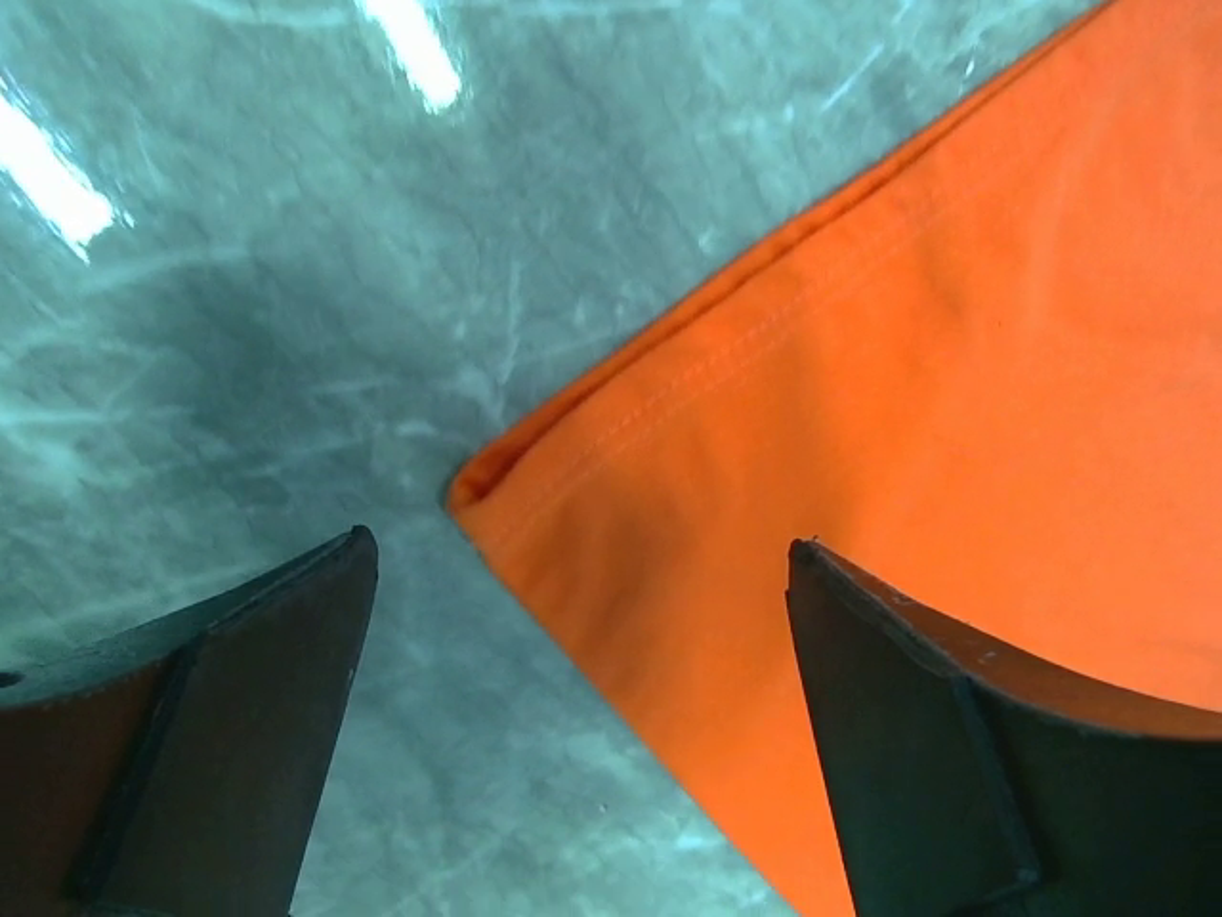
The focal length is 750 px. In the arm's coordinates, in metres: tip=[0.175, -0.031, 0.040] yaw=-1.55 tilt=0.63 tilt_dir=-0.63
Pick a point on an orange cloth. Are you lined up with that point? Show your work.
Orange cloth: at (957, 377)
Where the gripper would land if it went straight down: (528, 489)
Error right in the image ≈ 0.128 m
Error up in the image ≈ 0.015 m
Image right, in the arm's axes = (cos(yaw), sin(yaw)) = (cos(-1.55), sin(-1.55)) = (0.021, -1.000)
Image up, in the arm's axes = (-sin(yaw), cos(yaw)) = (1.000, 0.021)
Move = error right × image right + error up × image up = 0.128 × (0.021, -1.000) + 0.015 × (1.000, 0.021) = (0.018, -0.128) m
Goal = tip + move = (0.175, -0.031) + (0.018, -0.128) = (0.193, -0.159) m
Length of the move = √(0.018² + (-0.128)²) = 0.129 m
Lined up (within 0.02 m)? 0.129 ≥ 0.02, so no
